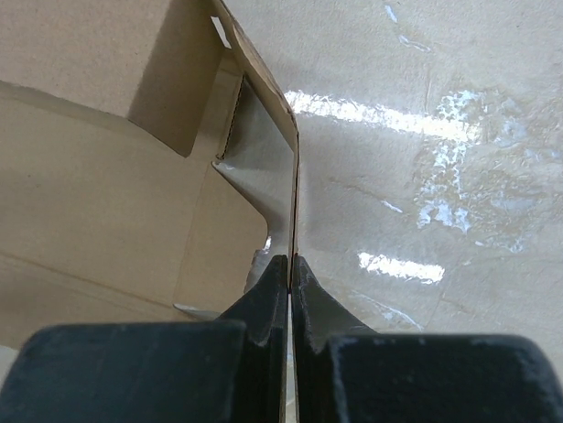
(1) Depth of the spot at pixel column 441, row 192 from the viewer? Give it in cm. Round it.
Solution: The camera is 19 cm from the spot at pixel column 441, row 192.
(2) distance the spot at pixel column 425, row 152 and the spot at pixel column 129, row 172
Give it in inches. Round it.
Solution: About 7 in.
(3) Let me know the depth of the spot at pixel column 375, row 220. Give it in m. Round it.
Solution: About 0.20 m.
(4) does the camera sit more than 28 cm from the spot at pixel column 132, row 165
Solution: no
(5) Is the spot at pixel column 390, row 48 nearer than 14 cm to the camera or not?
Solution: no
